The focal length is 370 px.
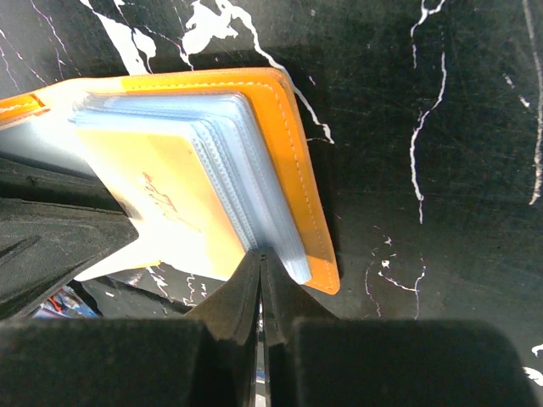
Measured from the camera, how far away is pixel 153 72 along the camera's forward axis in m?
0.118

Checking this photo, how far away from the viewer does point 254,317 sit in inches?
3.25

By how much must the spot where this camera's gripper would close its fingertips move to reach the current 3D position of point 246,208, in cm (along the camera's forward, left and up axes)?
(-2.7, 0.4, 1.9)

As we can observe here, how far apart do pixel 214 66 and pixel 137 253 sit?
109 mm

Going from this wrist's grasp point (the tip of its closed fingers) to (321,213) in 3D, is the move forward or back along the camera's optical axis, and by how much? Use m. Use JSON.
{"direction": "back", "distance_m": 0.023}

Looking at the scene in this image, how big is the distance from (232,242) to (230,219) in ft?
0.051

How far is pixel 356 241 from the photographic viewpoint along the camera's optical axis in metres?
0.136

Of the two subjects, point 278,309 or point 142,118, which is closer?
point 278,309

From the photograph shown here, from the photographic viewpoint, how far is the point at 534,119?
0.082 m

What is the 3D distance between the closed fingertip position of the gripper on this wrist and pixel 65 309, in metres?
0.363

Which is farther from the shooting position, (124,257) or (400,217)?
(124,257)

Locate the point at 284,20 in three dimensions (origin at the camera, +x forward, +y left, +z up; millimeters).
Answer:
(89, -3, 44)

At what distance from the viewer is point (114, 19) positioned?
0.109 m

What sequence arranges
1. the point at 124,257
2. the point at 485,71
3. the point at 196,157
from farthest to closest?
the point at 124,257, the point at 196,157, the point at 485,71

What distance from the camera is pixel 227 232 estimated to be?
5.37 inches

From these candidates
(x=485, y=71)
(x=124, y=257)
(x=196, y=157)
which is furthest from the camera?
(x=124, y=257)

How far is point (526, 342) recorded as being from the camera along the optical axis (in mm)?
138

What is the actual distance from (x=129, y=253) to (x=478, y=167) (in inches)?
6.04

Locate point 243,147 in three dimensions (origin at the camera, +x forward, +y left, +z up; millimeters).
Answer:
(104, 8, 16)

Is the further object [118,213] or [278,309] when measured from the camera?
[118,213]

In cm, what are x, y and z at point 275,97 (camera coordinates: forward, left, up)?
(9.6, -0.1, 2.8)

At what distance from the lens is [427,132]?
95 millimetres

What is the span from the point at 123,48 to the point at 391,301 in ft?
0.454

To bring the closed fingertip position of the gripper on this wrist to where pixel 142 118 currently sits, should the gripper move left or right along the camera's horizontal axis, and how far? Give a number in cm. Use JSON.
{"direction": "left", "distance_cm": 3.4}

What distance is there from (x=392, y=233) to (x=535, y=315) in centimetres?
5.6

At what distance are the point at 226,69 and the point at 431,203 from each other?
2.79 inches

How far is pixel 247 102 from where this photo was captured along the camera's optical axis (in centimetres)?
9.9
